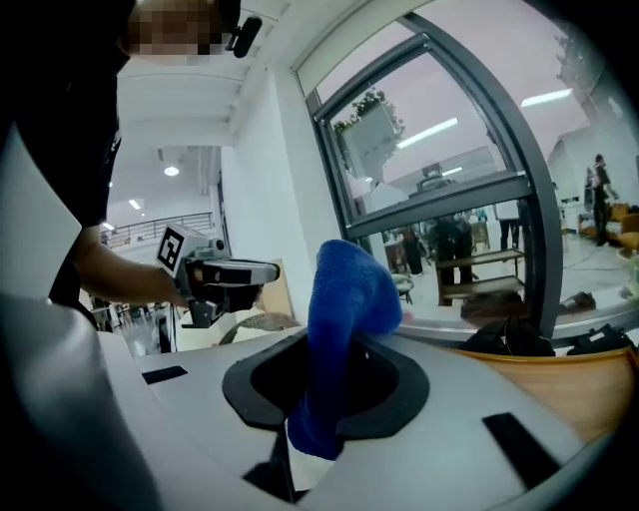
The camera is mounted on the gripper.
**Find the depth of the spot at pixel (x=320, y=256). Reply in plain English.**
The z-distance from the camera to the spot at pixel (x=320, y=256) is 10.1 cm.

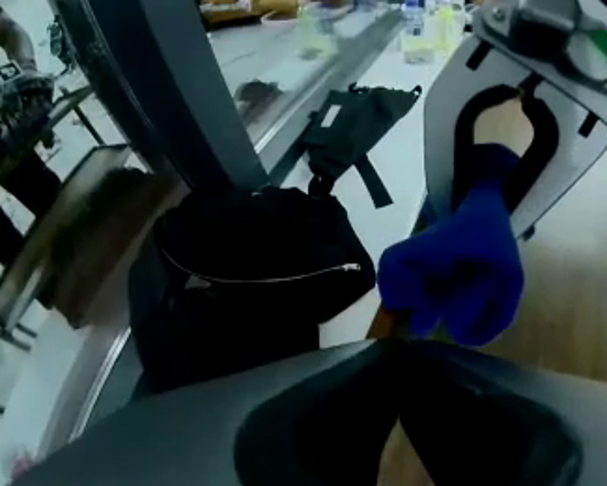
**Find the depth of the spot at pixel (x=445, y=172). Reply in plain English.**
The z-distance from the camera to the spot at pixel (x=445, y=172) is 13.3 cm.

